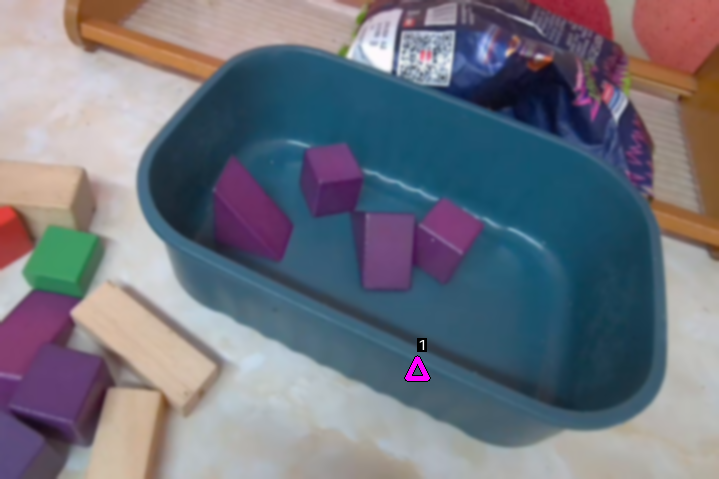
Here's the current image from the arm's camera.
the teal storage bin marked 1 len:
24.6 centimeters
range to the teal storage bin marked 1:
18.8 centimeters
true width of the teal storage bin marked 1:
16.6 centimeters
